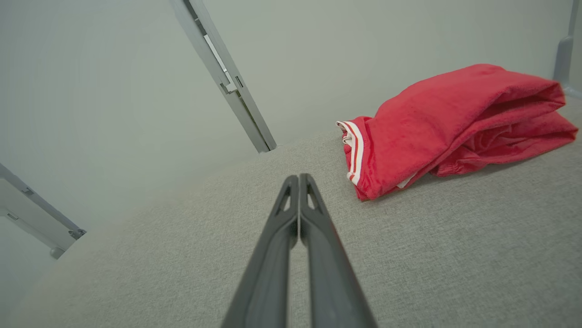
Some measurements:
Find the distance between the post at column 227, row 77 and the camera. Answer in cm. Roughly 69 cm from the viewpoint.
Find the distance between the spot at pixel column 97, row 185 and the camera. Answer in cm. Roughly 90 cm from the viewpoint.
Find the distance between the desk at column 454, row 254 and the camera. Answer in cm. Roughly 18 cm from the viewpoint.
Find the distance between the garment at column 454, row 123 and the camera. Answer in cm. Roughly 21 cm from the viewpoint.
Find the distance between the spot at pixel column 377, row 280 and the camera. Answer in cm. Roughly 19 cm from the viewpoint.
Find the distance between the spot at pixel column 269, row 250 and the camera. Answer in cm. Roughly 7 cm from the viewpoint.
